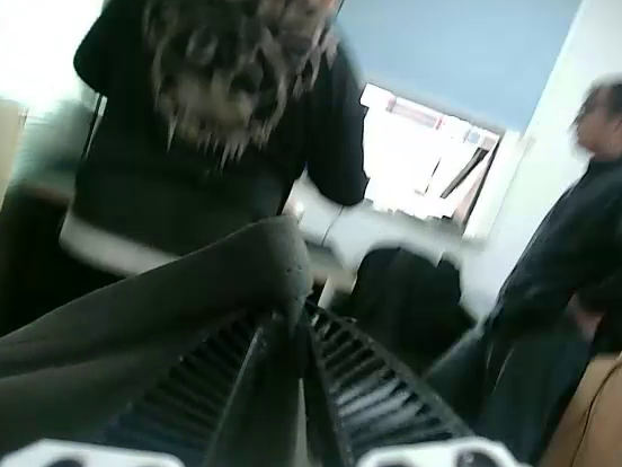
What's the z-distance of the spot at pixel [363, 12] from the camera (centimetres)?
around 209.8cm
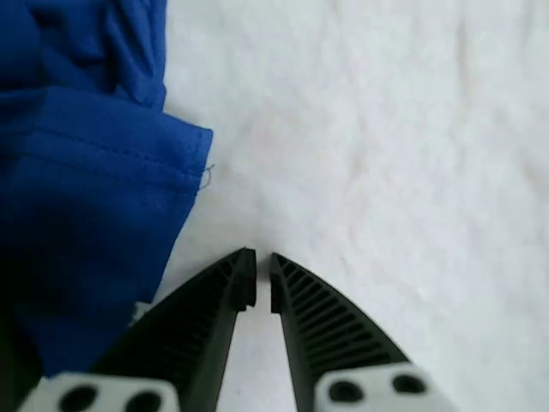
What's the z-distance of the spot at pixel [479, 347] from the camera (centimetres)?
around 12.8cm
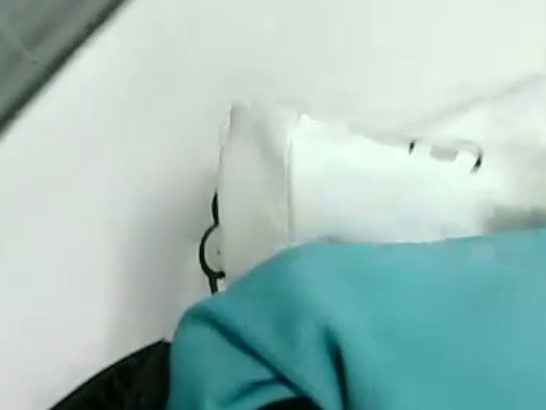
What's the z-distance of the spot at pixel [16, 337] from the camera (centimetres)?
around 33.0cm
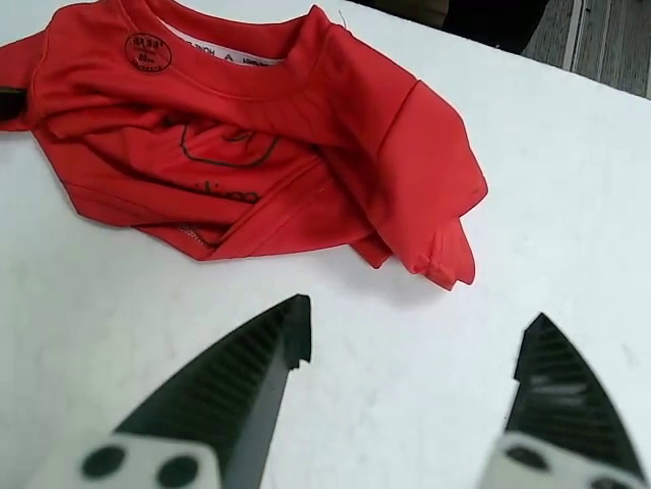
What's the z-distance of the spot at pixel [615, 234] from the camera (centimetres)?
around 29.7cm
